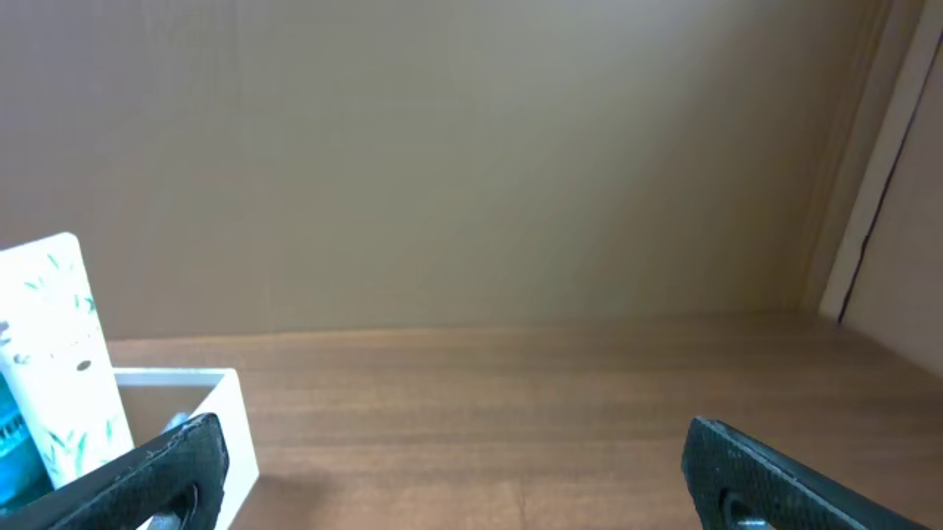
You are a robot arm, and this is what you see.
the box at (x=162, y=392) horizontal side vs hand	Left
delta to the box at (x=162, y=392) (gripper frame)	Left: 23.3 cm, down: 16.8 cm, forward: 21.4 cm
